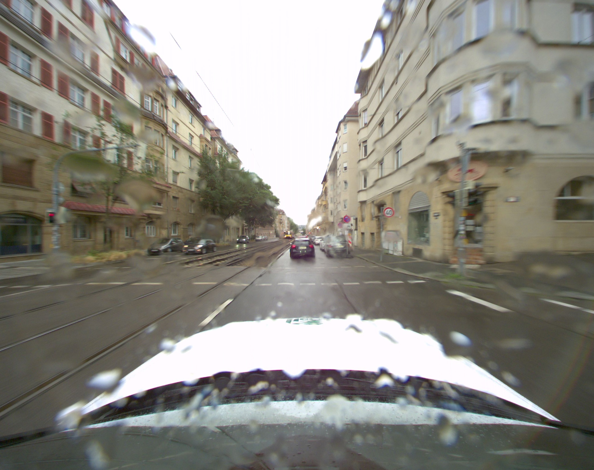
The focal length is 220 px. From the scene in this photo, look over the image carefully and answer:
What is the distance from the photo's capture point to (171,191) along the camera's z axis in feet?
91.2

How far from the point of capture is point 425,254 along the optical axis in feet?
38.2

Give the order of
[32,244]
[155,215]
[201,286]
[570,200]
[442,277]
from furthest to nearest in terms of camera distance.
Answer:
1. [155,215]
2. [32,244]
3. [570,200]
4. [442,277]
5. [201,286]

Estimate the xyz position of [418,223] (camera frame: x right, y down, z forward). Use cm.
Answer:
(713, -60, 1355)

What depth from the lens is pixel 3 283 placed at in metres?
7.51

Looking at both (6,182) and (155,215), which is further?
(155,215)

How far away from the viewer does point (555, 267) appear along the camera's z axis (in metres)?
7.52

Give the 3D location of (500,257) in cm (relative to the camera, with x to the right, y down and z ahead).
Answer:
(802, 94, 893)

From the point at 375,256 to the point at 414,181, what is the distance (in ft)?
16.7

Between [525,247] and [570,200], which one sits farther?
[570,200]

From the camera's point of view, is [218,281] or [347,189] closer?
[218,281]

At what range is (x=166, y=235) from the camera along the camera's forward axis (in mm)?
26508

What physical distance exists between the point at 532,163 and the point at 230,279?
1257cm

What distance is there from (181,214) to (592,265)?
34.5 m

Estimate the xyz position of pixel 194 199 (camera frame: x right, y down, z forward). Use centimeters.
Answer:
(-1613, -517, 3358)

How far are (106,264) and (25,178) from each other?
705 centimetres

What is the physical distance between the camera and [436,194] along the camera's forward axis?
10.7 m

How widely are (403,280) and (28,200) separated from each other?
68.5 ft

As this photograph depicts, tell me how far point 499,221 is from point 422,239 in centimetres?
372

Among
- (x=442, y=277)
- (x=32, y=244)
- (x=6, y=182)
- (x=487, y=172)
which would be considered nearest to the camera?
(x=442, y=277)

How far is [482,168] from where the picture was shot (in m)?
8.87

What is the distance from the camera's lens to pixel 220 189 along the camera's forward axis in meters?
29.8

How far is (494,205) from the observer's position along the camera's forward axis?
8.88m
